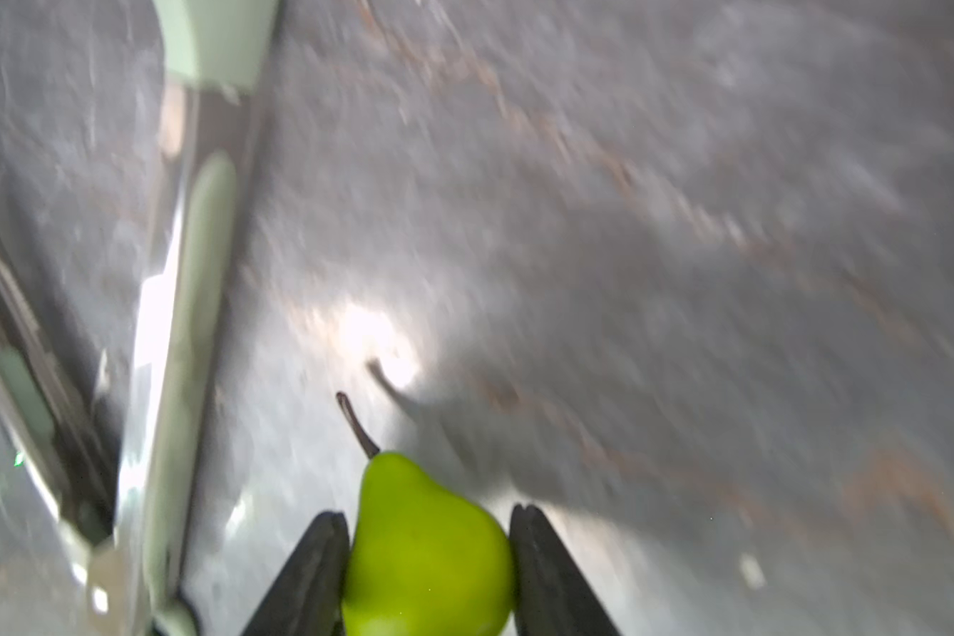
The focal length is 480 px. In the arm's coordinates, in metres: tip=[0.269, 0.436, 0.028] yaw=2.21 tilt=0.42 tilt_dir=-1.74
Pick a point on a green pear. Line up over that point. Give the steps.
Green pear: pixel (424, 574)
Spot straight below the gripper: (432, 533)
Error right in the picture ≈ 0.005 m
Error up in the picture ≈ 0.008 m, ignoring height (the point only appears below the landing spot because of the viewpoint)
Picture right, in the arm's axes = (cos(yaw), sin(yaw)) = (cos(2.21), sin(2.21)) = (-0.597, 0.803)
Picture up, in the arm's axes = (-sin(yaw), cos(yaw)) = (-0.803, -0.597)
Move = error right × picture right + error up × picture up = 0.005 × (-0.597, 0.803) + 0.008 × (-0.803, -0.597) = (-0.009, -0.001) m
Target = tip + move = (0.269, 0.436) + (-0.009, -0.001) = (0.260, 0.435) m
Length of the move = √((-0.009)² + (-0.001)²) = 0.009 m
Lined up before moving (within 0.02 m)? 0.009 < 0.02, so yes
